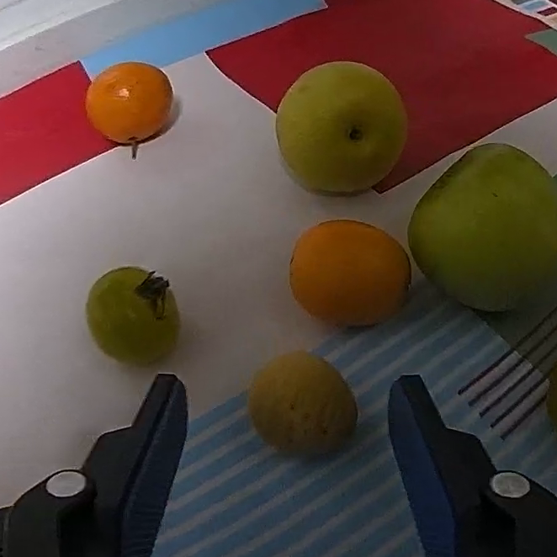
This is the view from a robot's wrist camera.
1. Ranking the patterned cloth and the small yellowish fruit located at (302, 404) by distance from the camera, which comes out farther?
From the camera's viewpoint, the farther of the patterned cloth and the small yellowish fruit located at (302, 404) is the patterned cloth.
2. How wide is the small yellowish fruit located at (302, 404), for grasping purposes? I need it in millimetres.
A grasp on the small yellowish fruit located at (302, 404) requires a jaw opening of about 25 mm.
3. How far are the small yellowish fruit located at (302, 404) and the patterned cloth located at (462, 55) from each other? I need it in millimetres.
The actual distance between the small yellowish fruit located at (302, 404) and the patterned cloth is close to 235 mm.
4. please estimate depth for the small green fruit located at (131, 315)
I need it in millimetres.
The small green fruit located at (131, 315) is at a depth of 142 mm.
